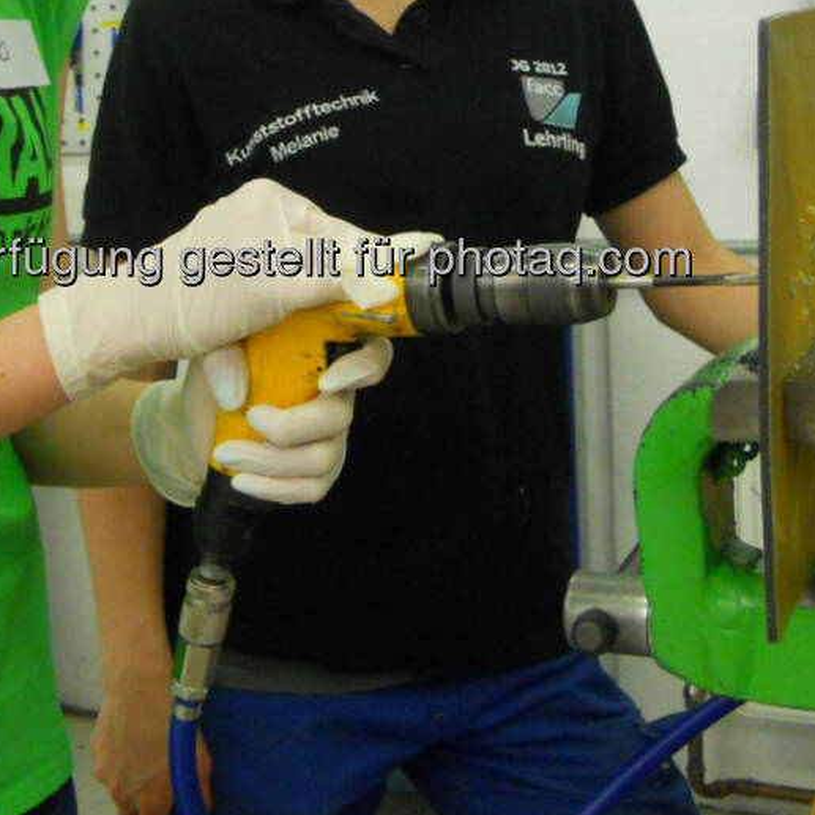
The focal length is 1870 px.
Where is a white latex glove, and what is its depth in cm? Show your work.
Position in the image: (208, 295)
Edges: (49, 346), (372, 237)
Apparent size = sqrt((372 - 49)^2 + (346 - 237)^2) = 341 px
Actual size: about 17.6 cm
Depth = focal length * actual size / apparent size = 1870 * 17.6 / 341 = 96.5 cm
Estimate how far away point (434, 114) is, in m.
1.343
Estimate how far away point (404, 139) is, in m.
1.333
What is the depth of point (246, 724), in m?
1.300
